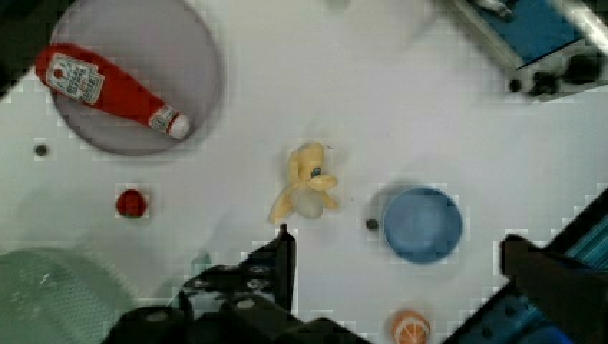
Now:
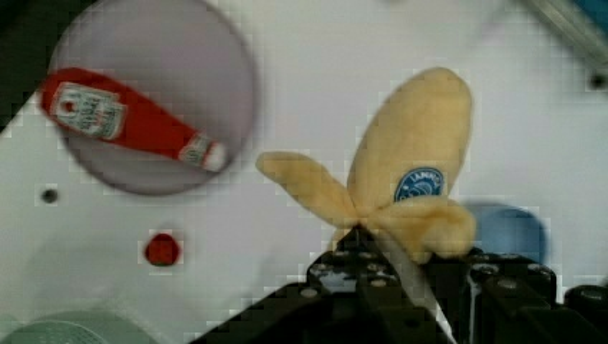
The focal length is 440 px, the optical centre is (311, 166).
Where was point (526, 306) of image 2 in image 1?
on the gripper
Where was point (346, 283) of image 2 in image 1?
on the gripper
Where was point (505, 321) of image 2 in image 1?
on the gripper
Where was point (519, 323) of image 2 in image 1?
on the gripper
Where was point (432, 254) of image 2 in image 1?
moved
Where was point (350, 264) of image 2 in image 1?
on the gripper
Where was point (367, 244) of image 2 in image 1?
on the gripper
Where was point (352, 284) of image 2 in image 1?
on the gripper
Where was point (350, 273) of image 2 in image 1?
on the gripper
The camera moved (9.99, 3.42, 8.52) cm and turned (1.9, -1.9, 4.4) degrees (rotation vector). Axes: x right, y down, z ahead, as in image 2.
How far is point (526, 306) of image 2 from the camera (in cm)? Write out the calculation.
In image 1: it moves with the camera, so can't triangulate
Depth ≈ 10.3 cm
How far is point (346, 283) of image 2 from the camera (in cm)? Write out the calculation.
In image 1: it moves with the camera, so can't triangulate
Depth ≈ 11.7 cm
